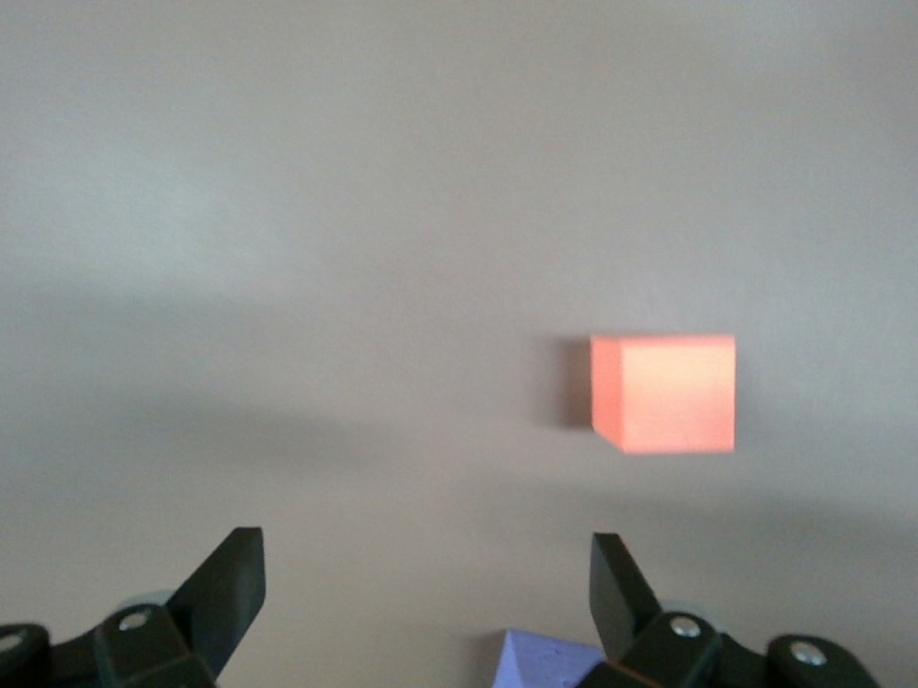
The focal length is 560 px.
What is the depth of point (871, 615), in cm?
37.0
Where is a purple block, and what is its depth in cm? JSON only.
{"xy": [534, 660], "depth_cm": 34.4}
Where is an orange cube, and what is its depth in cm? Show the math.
Pixel: (664, 390)
Opposite edges: (593, 394), (733, 394)
Apparent size = 733 − 593 = 140 px
True size ≈ 7.9 cm
Distance = focal length × true size ÷ apparent size = 560 × 7.9 ÷ 140 = 31.6 cm
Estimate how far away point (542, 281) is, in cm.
35.0
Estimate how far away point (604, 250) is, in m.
0.35
